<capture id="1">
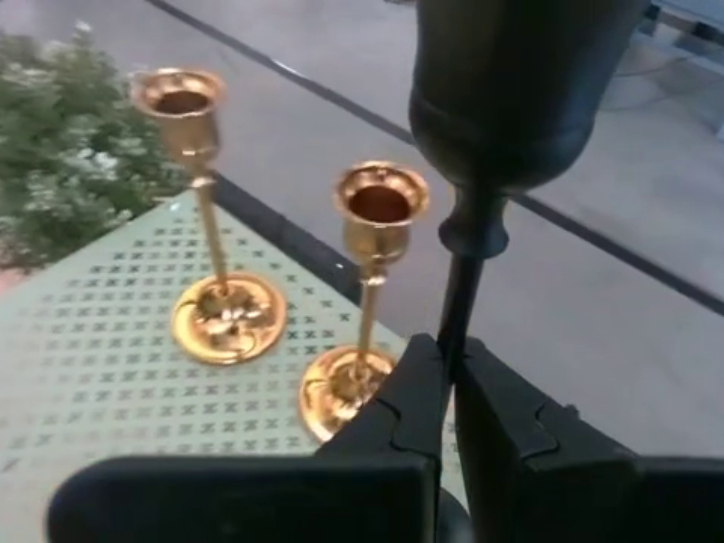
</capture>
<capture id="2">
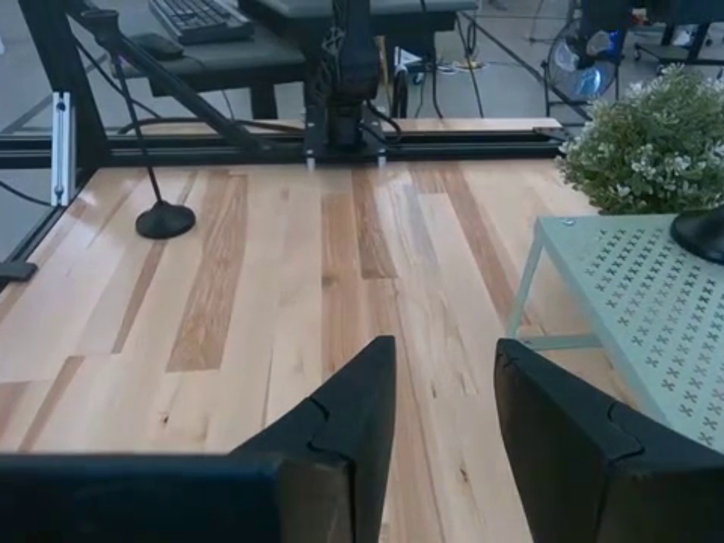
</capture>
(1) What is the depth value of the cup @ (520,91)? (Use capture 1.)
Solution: 0.070 metres, roughly.
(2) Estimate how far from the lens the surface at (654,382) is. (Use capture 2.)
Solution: Close to 0.238 metres.
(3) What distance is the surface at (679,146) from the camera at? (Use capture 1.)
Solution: The surface at (679,146) sits about 2.091 metres away.
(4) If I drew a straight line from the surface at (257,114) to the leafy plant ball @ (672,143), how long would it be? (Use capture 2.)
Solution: Roughly 0.800 metres.
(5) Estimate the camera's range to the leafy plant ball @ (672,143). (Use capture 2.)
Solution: The leafy plant ball @ (672,143) sits about 0.403 metres away.
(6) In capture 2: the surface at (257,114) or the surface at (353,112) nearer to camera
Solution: the surface at (353,112)
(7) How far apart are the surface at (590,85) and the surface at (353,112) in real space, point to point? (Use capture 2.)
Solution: About 2.980 metres, straight-line.
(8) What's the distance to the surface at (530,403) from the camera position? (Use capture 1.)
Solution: Somewhere near 0.071 metres.
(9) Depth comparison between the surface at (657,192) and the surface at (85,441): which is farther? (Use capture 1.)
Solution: The more distant is the surface at (657,192).
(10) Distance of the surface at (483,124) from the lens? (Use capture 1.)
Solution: 0.074 metres or so.
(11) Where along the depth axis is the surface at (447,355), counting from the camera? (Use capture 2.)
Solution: Its depth is about 0.435 metres.
